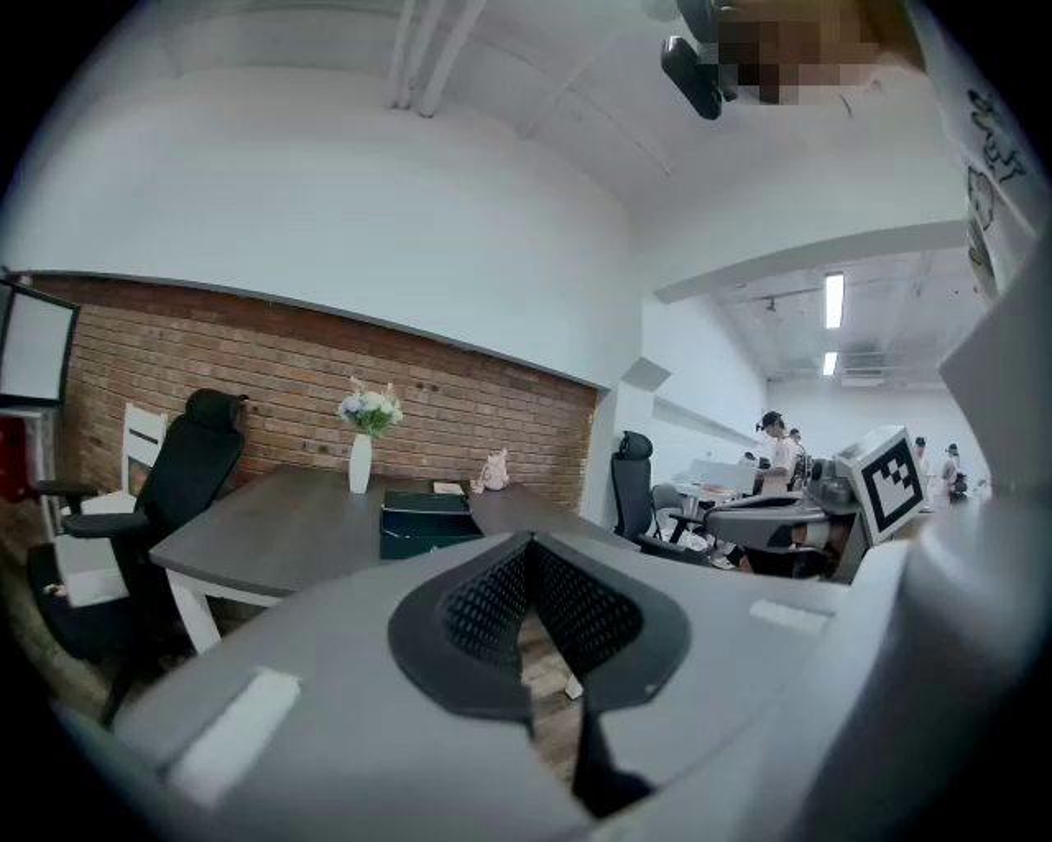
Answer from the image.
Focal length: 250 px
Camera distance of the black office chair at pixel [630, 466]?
142.0 centimetres
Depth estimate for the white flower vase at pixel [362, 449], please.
77.6 centimetres
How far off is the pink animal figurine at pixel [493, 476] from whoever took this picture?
115.9 centimetres
